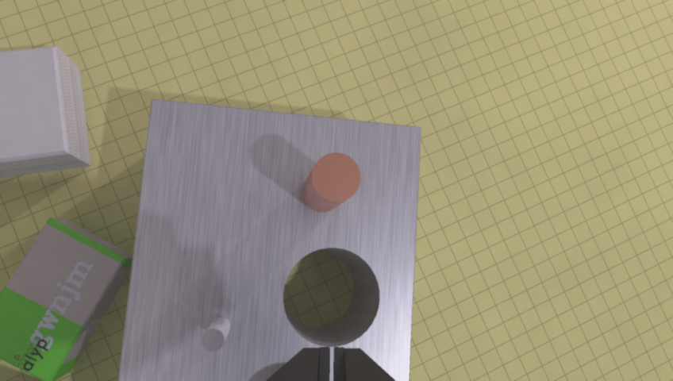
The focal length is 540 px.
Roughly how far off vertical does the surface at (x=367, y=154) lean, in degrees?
90°.
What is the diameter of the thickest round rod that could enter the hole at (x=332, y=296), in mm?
35 mm.
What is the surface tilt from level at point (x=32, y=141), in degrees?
0°.
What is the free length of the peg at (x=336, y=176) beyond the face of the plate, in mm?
38 mm.
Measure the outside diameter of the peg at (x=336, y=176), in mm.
15 mm.
